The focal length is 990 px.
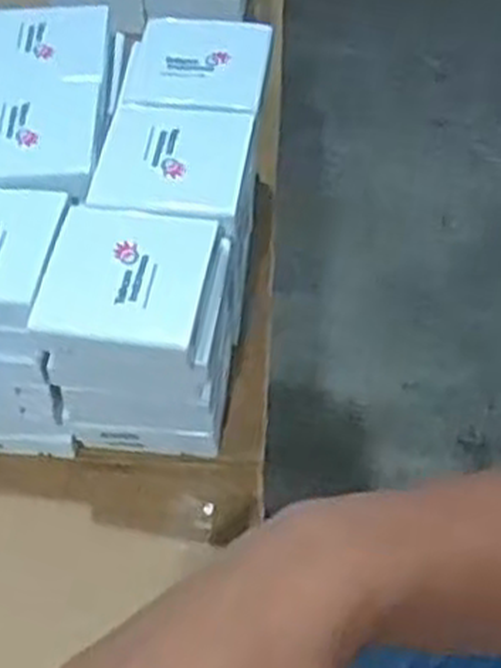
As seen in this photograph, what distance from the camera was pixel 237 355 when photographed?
0.673 m

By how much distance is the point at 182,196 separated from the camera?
544 mm

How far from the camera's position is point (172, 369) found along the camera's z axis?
0.509 m

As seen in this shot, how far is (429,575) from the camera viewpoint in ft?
1.097

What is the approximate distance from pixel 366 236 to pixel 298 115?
0.285 m

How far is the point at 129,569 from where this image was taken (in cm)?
56.9

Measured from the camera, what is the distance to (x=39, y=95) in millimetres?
590

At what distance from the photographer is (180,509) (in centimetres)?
59.7

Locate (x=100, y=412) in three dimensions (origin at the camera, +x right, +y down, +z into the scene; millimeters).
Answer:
(-88, 45, 572)

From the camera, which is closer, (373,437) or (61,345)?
(61,345)

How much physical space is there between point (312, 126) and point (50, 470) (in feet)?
4.163

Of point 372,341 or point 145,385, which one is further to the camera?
point 372,341

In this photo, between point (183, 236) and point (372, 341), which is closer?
point (183, 236)

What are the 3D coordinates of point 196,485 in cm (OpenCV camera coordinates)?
(-3.3, 9.2, 60.5)

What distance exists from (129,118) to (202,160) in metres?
0.062

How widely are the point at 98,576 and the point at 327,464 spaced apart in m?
0.905

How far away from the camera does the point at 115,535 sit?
58.3 cm

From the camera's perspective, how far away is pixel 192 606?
31.9 centimetres

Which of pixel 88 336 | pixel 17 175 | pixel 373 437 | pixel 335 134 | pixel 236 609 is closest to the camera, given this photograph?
pixel 236 609

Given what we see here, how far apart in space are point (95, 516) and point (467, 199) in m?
1.303

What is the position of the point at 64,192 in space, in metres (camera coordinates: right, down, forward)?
(-0.105, -0.080, 0.547)

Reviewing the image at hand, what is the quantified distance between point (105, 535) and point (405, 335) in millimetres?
1065

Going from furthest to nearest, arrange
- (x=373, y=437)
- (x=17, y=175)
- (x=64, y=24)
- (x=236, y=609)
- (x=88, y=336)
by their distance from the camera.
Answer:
(x=373, y=437) → (x=64, y=24) → (x=17, y=175) → (x=88, y=336) → (x=236, y=609)
